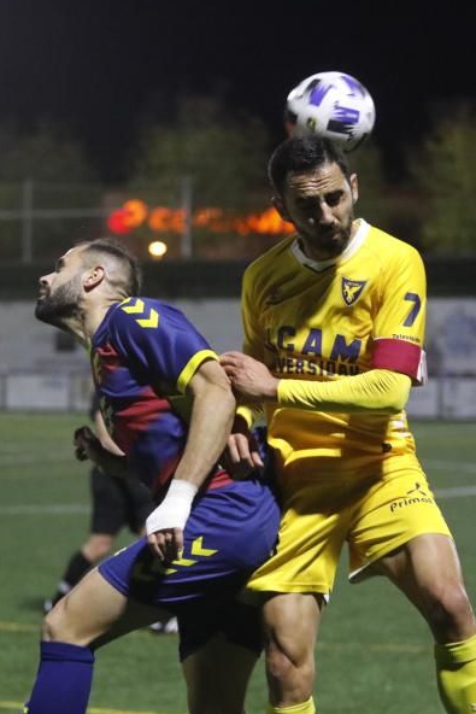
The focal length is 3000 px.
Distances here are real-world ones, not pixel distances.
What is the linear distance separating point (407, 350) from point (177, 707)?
19.4 feet

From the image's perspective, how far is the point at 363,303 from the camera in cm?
1081

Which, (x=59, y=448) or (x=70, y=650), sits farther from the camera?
(x=59, y=448)

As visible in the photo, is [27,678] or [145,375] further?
[27,678]

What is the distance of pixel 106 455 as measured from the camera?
429 inches

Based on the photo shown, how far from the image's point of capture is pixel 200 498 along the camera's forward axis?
994 cm

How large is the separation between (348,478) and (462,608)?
0.68m

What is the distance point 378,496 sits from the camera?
1088 centimetres

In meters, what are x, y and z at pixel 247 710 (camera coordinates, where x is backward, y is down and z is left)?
(-15.64, 1.84, -0.05)

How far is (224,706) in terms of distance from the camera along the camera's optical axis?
10.4 meters

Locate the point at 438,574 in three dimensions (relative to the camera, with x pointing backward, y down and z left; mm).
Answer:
(-10514, 762, -701)

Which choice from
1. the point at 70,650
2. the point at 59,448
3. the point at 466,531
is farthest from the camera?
the point at 59,448

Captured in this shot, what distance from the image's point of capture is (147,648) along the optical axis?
19.5 m

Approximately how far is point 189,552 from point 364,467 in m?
1.38

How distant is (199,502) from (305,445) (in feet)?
3.71

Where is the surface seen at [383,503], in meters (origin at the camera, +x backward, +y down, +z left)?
(-10.85, 0.53, -0.53)

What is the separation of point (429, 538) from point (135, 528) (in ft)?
35.7

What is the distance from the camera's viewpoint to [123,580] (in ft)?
31.8

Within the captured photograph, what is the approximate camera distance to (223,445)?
9674mm

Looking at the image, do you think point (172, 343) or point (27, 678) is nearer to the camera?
point (172, 343)

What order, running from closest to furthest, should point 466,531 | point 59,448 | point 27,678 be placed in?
point 27,678, point 466,531, point 59,448

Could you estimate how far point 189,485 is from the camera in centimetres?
950

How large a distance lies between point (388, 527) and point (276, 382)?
2.55 ft
